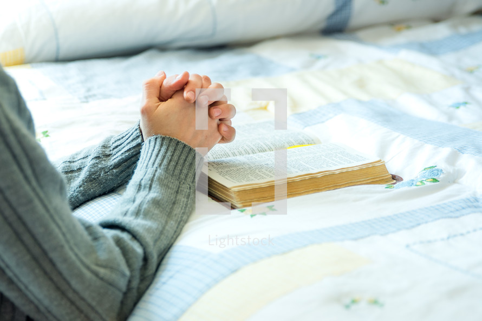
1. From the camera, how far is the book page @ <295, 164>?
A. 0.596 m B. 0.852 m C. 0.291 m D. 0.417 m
B
